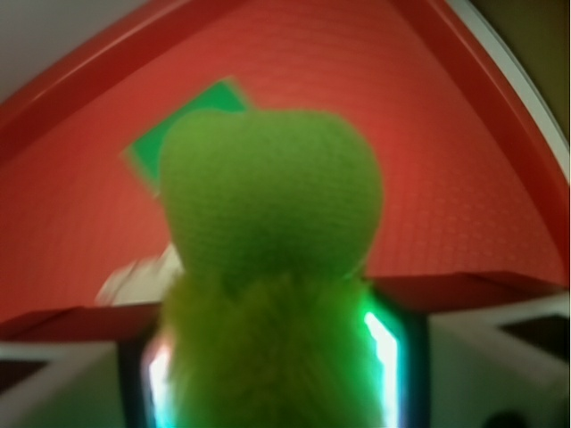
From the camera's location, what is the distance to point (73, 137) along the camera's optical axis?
153 mm

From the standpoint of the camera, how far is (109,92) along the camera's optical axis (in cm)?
15.5

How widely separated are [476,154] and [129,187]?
0.643 ft

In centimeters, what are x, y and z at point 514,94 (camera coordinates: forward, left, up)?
(14.6, -13.2, 6.7)

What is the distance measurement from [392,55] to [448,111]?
0.046 metres

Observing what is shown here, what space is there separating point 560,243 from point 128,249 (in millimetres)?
251

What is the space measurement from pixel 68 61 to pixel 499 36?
10.22 inches

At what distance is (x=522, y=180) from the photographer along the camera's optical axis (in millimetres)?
163

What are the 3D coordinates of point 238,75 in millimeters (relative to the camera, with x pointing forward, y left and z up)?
(160, 18, 79)

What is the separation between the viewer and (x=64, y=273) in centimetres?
15.1

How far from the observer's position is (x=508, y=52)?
0.559ft

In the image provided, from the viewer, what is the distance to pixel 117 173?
154mm

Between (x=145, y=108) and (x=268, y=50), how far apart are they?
0.245 feet

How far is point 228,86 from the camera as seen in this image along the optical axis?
147mm

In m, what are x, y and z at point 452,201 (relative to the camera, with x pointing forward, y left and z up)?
(0.163, -0.103, 0.010)

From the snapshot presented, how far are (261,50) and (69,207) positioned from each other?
0.136 metres

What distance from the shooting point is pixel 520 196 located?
0.164m

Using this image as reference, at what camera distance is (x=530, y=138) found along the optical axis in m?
0.147
